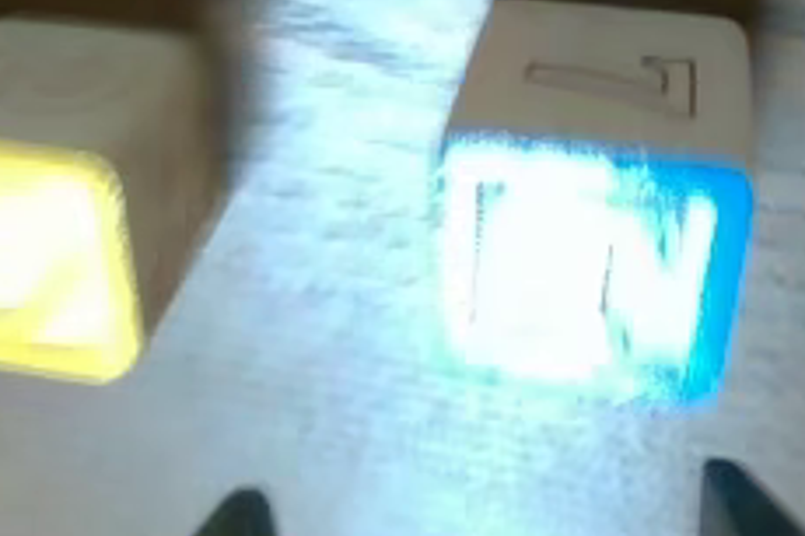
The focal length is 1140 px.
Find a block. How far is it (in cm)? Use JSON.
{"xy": [593, 169], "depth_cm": 10.6}
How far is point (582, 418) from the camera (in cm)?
16.7
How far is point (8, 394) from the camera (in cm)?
18.8
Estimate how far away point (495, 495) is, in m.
0.180
